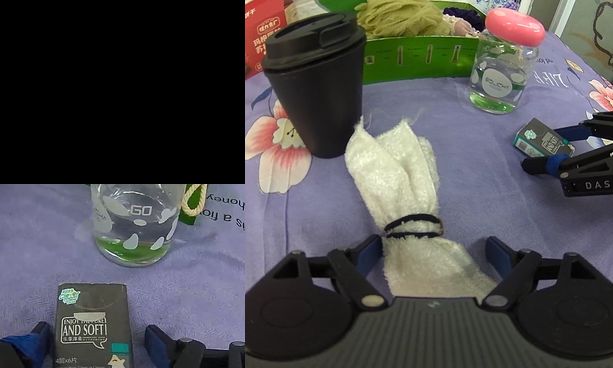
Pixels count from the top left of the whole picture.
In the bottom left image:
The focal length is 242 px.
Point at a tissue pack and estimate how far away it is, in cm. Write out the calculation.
Position in the image: (93, 333)
Edges: (54, 333), (130, 333)
Span in pixels = 130 - 54 = 76 px
Real span: about 4.4 cm
Distance from the camera = focal length * real span / span in pixels = 242 * 4.4 / 76 = 14.0 cm
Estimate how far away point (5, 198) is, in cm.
24.7
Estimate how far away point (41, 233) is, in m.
0.215
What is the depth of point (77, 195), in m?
0.252
